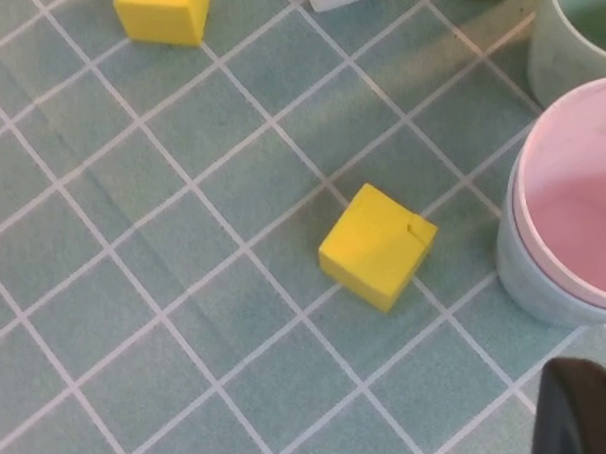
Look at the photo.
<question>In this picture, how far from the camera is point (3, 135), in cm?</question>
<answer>39.8</answer>
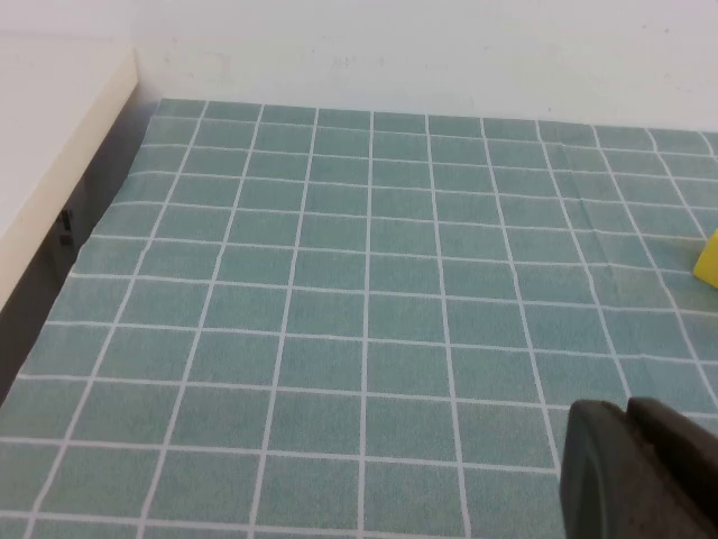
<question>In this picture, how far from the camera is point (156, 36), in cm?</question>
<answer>57.2</answer>
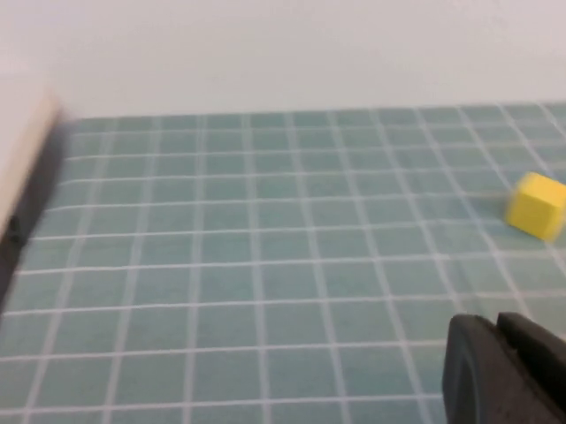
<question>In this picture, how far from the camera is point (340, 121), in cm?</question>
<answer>59.4</answer>
